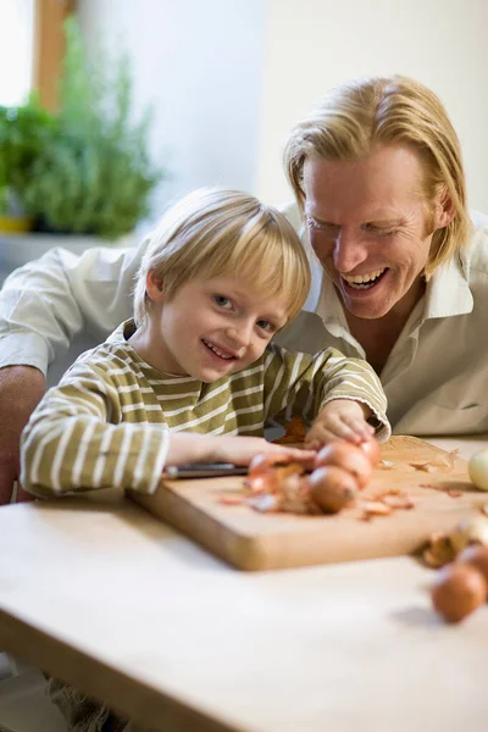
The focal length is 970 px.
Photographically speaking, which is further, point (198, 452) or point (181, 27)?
point (181, 27)

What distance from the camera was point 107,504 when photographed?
45.2 inches

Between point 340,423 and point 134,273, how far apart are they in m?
0.61

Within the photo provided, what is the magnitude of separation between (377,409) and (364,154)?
38cm

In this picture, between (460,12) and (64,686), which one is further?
(460,12)

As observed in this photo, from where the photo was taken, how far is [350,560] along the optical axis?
103cm

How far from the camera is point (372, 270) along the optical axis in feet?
5.01

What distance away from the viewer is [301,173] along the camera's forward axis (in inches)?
62.3

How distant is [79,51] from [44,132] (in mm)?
258

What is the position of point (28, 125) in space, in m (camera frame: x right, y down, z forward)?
(-0.61, -0.68, 2.76)

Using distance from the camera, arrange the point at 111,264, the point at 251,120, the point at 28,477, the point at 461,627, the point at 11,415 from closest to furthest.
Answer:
the point at 461,627 → the point at 28,477 → the point at 11,415 → the point at 111,264 → the point at 251,120

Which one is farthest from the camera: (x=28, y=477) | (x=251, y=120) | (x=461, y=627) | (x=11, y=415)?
(x=251, y=120)

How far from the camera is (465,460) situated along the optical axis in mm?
1391

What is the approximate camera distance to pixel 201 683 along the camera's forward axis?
0.75 metres

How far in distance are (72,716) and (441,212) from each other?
93cm

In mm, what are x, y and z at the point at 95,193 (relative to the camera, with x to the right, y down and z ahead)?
(-410, -477, 2691)

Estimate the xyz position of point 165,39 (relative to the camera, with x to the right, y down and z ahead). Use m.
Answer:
(-0.23, -0.94, 2.81)

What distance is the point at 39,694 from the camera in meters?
1.39

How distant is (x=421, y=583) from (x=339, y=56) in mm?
1961

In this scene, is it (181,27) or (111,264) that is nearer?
(111,264)

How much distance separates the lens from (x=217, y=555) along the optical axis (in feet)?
3.32

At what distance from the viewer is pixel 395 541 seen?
1049 mm

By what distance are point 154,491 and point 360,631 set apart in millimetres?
337
